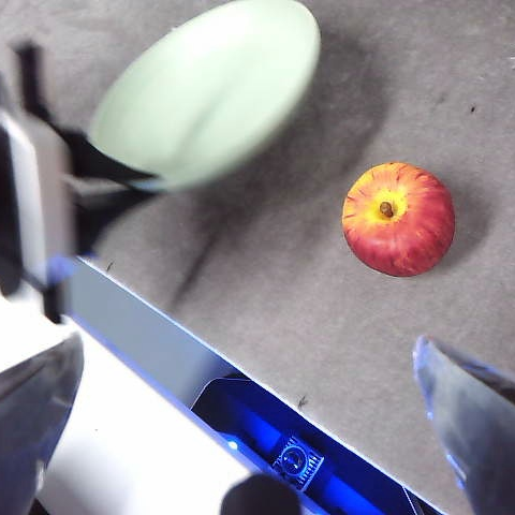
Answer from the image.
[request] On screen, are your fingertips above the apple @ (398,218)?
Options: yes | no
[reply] no
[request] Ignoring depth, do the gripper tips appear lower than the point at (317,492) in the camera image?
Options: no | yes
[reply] no
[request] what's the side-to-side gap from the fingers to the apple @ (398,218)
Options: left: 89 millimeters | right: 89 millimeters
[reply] right: 89 millimeters
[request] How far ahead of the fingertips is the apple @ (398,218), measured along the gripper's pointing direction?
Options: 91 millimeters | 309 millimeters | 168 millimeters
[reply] 168 millimeters
